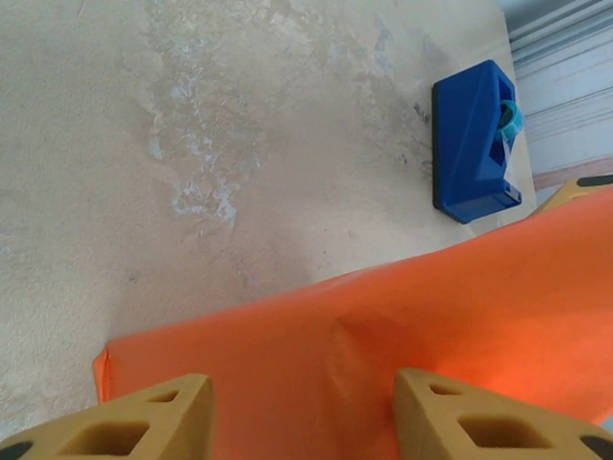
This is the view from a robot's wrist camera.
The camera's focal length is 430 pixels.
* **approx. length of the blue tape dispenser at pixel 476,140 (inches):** 6.2
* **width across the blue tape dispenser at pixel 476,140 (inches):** 3.3
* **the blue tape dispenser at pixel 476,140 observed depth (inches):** 16.6
